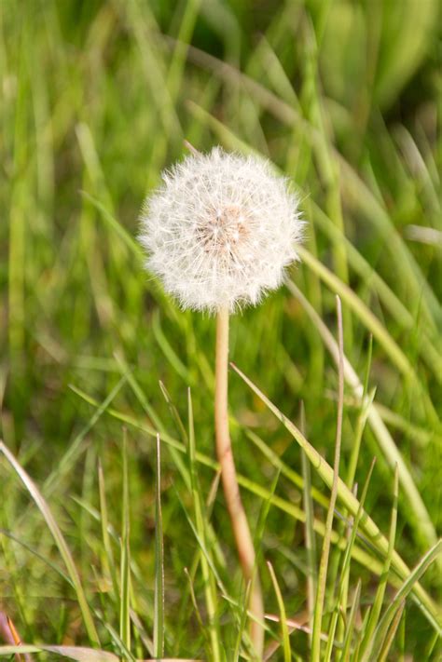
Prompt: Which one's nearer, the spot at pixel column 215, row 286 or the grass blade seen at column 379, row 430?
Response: spot at pixel column 215, row 286

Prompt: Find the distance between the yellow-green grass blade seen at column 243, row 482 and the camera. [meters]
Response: 0.337

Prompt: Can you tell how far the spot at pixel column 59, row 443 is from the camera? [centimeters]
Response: 41.0

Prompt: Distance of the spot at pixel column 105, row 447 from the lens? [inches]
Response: 15.8

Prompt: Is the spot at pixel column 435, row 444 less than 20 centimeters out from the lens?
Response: No.

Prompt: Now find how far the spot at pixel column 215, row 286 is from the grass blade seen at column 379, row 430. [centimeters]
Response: 7.8

